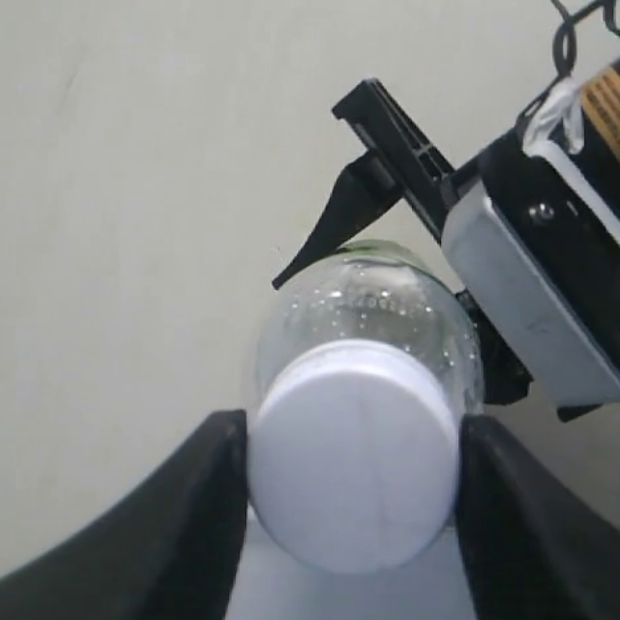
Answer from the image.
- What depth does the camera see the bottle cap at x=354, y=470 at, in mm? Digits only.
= 99
